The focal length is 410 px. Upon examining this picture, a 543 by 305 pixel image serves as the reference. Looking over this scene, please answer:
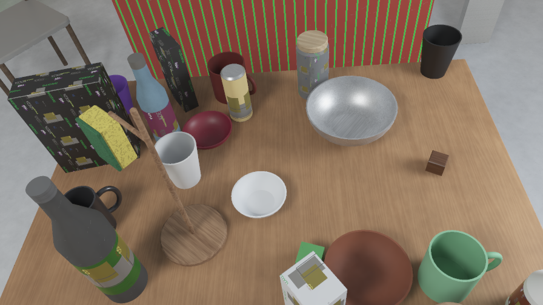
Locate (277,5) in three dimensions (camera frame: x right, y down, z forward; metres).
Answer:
(0.018, -0.458, 1.285)

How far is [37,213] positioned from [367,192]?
66.9 cm

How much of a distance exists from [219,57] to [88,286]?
0.568m

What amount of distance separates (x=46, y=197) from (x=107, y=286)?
0.218 m

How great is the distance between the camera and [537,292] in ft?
1.865

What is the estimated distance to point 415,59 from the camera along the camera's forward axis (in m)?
1.440

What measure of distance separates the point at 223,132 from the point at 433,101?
19.03 inches

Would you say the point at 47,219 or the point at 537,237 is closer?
the point at 537,237

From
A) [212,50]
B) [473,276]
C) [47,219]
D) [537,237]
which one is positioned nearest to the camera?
[473,276]

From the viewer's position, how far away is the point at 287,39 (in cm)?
138.2

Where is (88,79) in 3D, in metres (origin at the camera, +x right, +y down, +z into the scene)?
(-0.334, -0.133, 0.754)

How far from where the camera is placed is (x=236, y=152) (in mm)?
904

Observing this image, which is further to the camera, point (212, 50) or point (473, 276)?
point (212, 50)

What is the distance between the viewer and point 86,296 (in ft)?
2.384

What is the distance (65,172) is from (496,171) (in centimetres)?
90.0

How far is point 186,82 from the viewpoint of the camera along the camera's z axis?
942mm

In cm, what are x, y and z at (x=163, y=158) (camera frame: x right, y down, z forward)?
(-21.7, 1.2, 83.4)

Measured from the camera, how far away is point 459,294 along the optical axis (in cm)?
62.7

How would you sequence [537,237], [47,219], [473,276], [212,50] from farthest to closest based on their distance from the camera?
[212,50]
[47,219]
[537,237]
[473,276]

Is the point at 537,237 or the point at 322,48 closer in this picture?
the point at 537,237

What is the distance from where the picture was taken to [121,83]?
3.291 feet

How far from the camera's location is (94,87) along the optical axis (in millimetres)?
755

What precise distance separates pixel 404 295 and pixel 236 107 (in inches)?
20.17
